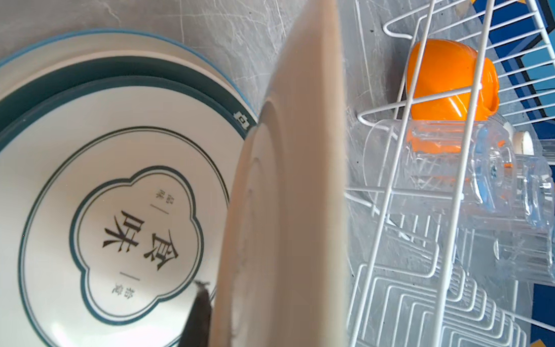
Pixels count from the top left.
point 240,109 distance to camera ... 8 in.
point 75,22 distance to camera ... 7 in.
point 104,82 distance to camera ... 6 in.
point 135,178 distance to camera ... 7 in.
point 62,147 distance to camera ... 6 in.
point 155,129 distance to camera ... 7 in.
